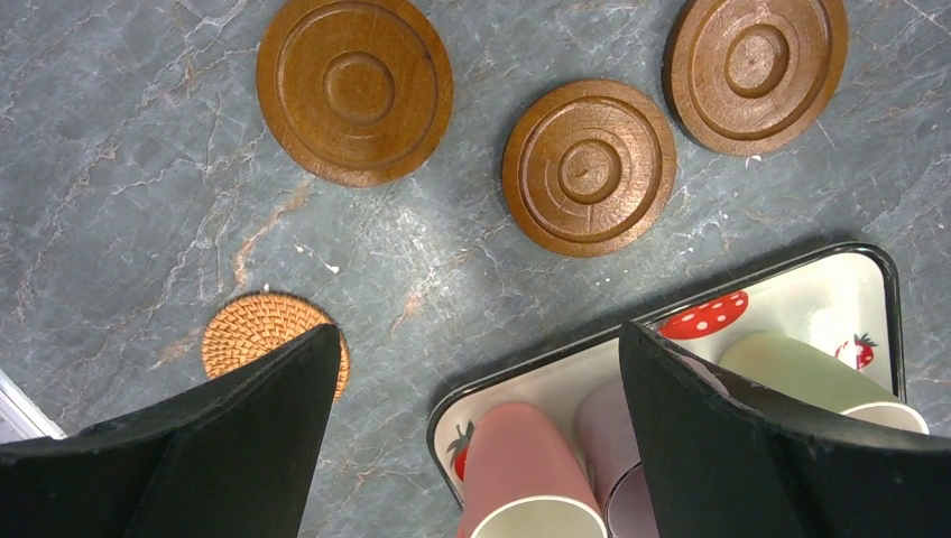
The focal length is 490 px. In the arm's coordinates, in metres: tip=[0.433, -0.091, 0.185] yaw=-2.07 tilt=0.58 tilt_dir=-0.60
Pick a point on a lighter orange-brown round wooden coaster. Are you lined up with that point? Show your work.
Lighter orange-brown round wooden coaster: at (754, 62)
Going straight down, the gripper lands at: (462, 218)
Error right in the picture ≈ 0.177 m
Error up in the picture ≈ 0.093 m
Picture right, in the arm's axes = (cos(yaw), sin(yaw)) = (cos(-2.07), sin(-2.07)) = (-0.479, -0.878)
Picture up, in the arm's axes = (-sin(yaw), cos(yaw)) = (0.878, -0.479)
Move = error right * picture right + error up * picture up = 0.177 * (-0.479, -0.878) + 0.093 * (0.878, -0.479) = (-0.003, -0.200) m
New position = tip + move = (0.433, -0.091) + (-0.003, -0.200) = (0.430, -0.291) m
Length of the move = sqrt((-0.003)^2 + (-0.200)^2) = 0.200 m
Lined up (within 0.02 m)? 0.200 >= 0.02, so no
